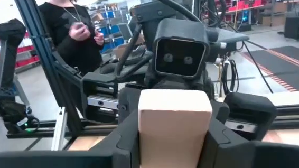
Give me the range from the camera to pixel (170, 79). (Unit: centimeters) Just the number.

16.2

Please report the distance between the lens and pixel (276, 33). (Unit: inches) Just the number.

187.3

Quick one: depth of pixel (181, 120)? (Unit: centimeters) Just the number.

7.1

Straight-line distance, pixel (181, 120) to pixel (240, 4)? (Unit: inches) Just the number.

212.9

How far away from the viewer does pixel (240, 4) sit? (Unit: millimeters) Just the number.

4481

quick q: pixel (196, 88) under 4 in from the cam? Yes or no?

no

